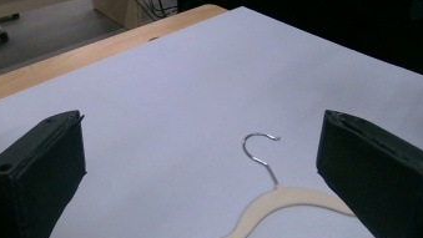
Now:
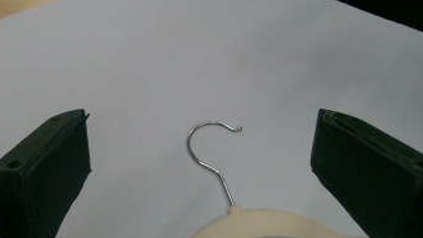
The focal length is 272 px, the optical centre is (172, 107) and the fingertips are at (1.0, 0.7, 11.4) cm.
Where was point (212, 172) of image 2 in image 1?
[262, 164]
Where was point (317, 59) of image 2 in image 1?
[331, 91]
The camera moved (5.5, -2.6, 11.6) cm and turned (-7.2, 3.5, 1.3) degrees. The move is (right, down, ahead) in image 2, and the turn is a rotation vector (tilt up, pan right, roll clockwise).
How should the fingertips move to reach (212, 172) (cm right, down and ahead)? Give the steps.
In image 1: (262, 164)
Lens distortion: small
With the camera's turn undone = (262, 164) rotated by (7.2, -3.5, -1.3) degrees = (243, 127)
Shift in y = 127 - 172 = -45 px
Pixels from centre = 127 - 107 = 20 px
Depth = (focal length × move down - pixels from centre × move ahead) / shift = (272 × (-2.6) - 20 × 11.6) / (-45) = (-707.2 - 232) / (-45) = -939.2 / (-45) = 20.9 cm
Right of the camera = (x - centre x) × depth / focal length = (212 - 172) × 20.9 / 272 = 3.1 cm
Down from the camera = (y - centre y) × depth / focal length = (172 - 107) × 20.9 / 272 = 5.0 cm
From the fingertips = (right, down, depth) - fingertips = (3.1, 5.0, 20.9) - (1.0, 0.7, 11.4) = (2.1, 4.3, 9.5) cm
Between the fingers? no
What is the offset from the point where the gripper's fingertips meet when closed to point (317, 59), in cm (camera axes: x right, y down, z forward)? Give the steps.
In image 1: (331, 91)
Lens distortion: small
With the camera's turn undone = (331, 91) rotated by (7.2, -3.5, -1.3) degrees = (311, 54)
Shift in x = 311 - 317 = -6 px, too small to triangulate
Depth by eye ≈ 31.2 cm
Right of the camera ≈ 16.8 cm
Down from the camera ≈ -5.6 cm
From the fingertips = (right, down, depth) - fingertips = (16.8, -5.6, 31.2) - (1.0, 0.7, 11.4) = (15.8, -6.3, 19.8) cm
Between the fingers? no
